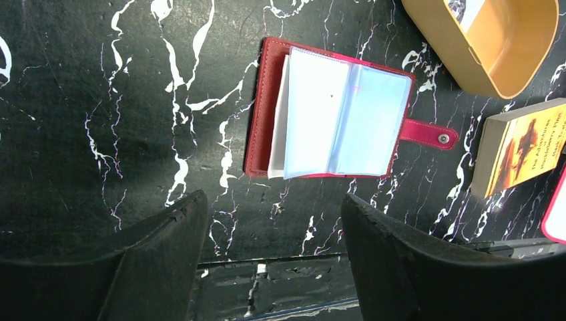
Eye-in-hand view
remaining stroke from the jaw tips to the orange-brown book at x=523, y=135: 17.8 cm.
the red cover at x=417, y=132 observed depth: 28.9 cm.
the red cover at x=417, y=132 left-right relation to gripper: Right.
